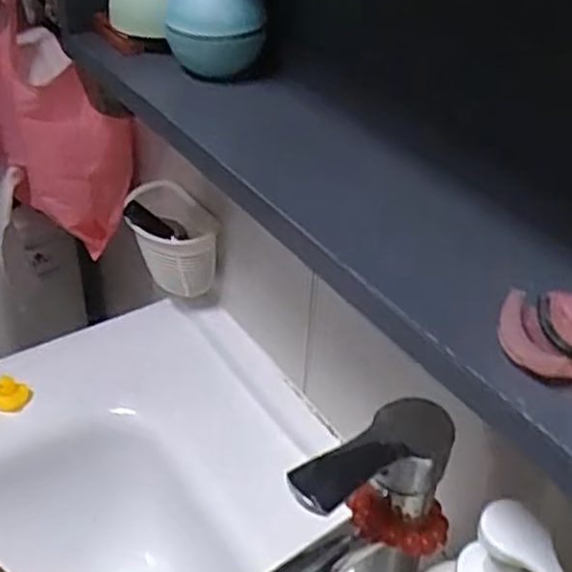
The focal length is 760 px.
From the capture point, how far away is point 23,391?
720 millimetres

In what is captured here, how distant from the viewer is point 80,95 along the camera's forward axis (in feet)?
2.63

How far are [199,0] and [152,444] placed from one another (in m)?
0.42

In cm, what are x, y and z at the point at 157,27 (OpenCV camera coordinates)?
(-9.1, -18.2, 53.3)

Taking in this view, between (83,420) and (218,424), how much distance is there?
151 millimetres

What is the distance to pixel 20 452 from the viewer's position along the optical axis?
0.78 meters

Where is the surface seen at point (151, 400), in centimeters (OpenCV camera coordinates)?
(-13.6, 11.5, 76.0)

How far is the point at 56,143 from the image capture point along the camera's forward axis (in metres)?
0.83

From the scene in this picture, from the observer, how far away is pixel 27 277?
3.565 ft

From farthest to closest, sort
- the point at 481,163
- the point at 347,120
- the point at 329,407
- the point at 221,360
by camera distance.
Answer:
the point at 221,360, the point at 329,407, the point at 347,120, the point at 481,163

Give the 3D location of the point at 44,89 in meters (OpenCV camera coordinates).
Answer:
(-0.261, -0.212, 0.811)

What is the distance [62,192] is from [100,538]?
0.38 meters

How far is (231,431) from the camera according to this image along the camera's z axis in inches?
27.99

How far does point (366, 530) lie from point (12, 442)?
0.46 meters

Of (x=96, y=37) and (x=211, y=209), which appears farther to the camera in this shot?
(x=211, y=209)

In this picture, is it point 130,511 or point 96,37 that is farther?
point 130,511

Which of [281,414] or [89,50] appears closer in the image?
[89,50]

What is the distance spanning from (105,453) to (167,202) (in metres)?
0.27

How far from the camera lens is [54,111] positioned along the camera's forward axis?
2.689 ft

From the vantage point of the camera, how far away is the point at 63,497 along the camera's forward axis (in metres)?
0.76

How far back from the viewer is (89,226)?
0.88 m

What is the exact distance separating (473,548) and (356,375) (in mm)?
223

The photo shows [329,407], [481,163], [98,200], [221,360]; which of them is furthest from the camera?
[98,200]
